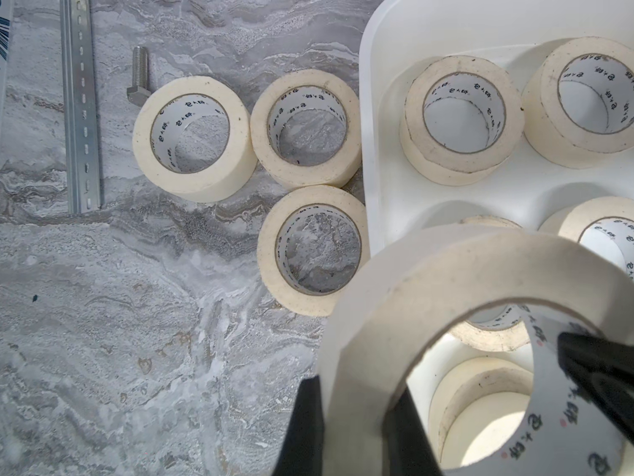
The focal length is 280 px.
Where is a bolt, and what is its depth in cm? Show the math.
Position in the image: (139, 92)
Endpoints: (138, 46), (138, 105)
Size in pixels = 105 - 46 = 59 px
Actual size ≈ 6.9 cm
Distance = focal length · actual size / size in pixels = 280 · 6.9 / 59 = 32.7 cm
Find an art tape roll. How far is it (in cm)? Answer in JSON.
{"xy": [592, 93], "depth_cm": 31.3}
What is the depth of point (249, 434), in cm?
26.8
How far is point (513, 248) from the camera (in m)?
0.078
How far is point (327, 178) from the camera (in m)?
0.270
